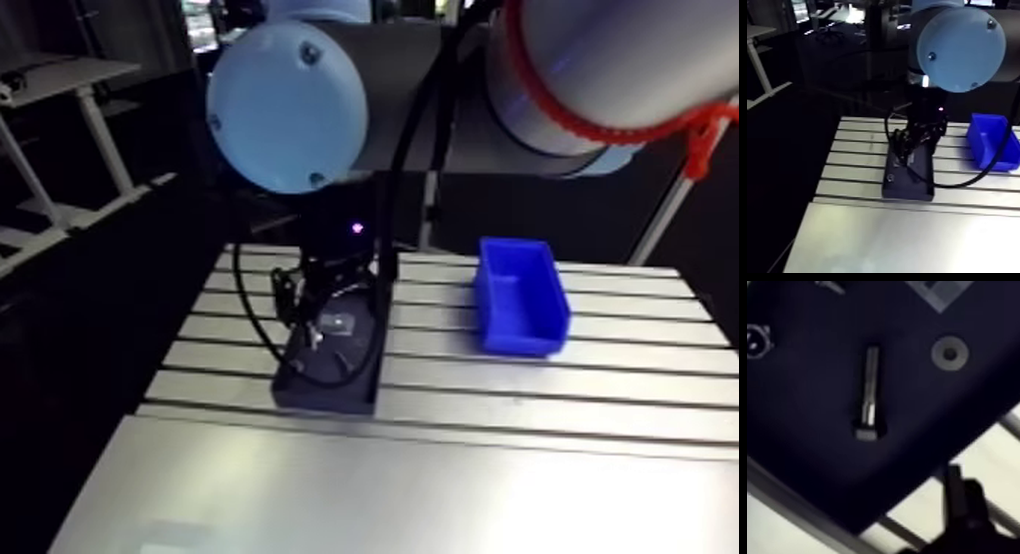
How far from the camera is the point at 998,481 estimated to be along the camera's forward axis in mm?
261

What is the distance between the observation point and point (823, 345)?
0.23m

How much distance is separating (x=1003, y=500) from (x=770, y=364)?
15.3 centimetres

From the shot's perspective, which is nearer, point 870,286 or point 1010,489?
point 870,286

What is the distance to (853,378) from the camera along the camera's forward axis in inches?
9.31

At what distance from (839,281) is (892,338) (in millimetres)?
38

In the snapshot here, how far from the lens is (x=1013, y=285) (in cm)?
20.4

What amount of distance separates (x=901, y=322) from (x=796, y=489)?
105 millimetres

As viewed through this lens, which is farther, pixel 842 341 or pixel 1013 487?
pixel 1013 487

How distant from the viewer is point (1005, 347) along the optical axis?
0.717ft

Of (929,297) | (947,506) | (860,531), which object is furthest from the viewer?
(860,531)

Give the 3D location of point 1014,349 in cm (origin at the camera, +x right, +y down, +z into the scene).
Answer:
(6.3, -3.3, 21.8)

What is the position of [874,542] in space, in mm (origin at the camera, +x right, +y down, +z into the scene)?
(-7, 81, 298)

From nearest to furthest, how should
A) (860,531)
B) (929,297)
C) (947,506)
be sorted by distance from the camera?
(947,506)
(929,297)
(860,531)

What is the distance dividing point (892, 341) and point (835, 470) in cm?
8.3

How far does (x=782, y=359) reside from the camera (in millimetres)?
235

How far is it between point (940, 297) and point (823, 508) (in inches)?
5.02

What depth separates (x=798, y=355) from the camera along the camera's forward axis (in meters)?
0.23

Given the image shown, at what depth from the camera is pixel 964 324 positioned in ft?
0.71

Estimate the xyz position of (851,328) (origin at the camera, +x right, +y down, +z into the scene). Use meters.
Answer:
(-0.016, -0.043, 0.224)

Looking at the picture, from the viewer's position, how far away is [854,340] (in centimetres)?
22.7

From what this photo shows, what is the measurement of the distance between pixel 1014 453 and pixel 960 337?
75mm

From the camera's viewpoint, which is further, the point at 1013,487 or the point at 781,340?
the point at 1013,487
